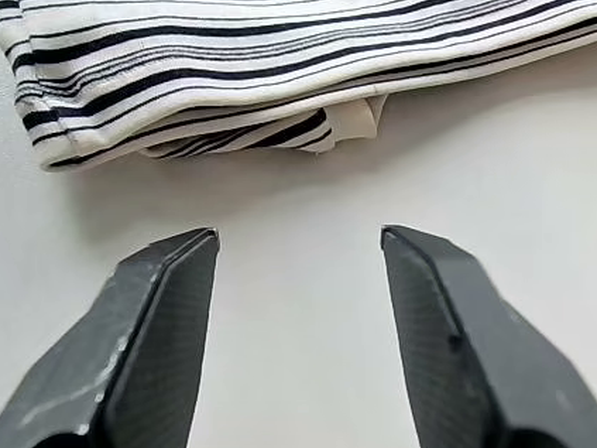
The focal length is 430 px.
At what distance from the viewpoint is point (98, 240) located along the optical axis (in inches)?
5.76

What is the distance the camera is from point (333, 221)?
0.158m

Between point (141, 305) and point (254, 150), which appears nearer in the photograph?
point (141, 305)

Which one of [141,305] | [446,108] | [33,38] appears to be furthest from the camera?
[446,108]

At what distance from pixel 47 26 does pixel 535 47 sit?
19.2 centimetres

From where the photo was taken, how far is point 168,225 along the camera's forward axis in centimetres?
14.8

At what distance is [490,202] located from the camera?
0.170m

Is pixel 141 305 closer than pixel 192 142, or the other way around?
pixel 141 305

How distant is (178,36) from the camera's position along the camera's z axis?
5.86 inches

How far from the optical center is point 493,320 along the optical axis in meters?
0.061

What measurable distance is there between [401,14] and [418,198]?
0.252ft

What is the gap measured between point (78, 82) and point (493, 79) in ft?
0.541

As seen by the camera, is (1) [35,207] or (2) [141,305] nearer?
(2) [141,305]

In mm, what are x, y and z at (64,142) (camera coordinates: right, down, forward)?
(-72, -25, 133)

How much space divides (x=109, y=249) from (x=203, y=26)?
85mm

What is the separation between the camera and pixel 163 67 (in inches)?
5.56

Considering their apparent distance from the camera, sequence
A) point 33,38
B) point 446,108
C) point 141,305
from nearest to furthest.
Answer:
point 141,305
point 33,38
point 446,108

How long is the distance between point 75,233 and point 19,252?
0.018 metres

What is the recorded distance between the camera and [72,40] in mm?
140

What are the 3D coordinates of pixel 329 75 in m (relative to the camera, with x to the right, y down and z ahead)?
(0.011, -0.053, 0.153)

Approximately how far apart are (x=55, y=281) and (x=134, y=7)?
0.319 feet

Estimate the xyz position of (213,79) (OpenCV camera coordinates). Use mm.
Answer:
(-29, -49, 144)

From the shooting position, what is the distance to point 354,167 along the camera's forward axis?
166 mm
